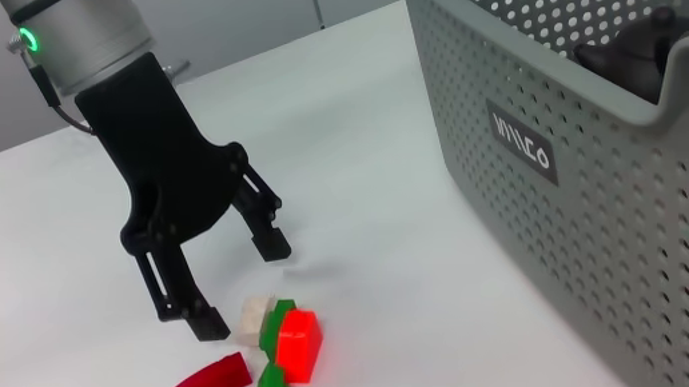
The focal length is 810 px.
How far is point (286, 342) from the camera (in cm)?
41.0
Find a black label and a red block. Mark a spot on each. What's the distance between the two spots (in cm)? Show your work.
Black label: at (512, 132), depth: about 35.8 cm
Red block: at (298, 344), depth: about 40.7 cm
Gap across the image: about 14.2 cm
Depth gap = 40.7 - 35.8 = 4.9 cm
Distance = sqrt(gap across the image^2 + depth gap^2) = sqrt(14.2^2 + 4.9^2) = 15.0 cm
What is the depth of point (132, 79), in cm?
38.2
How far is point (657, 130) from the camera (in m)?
0.248
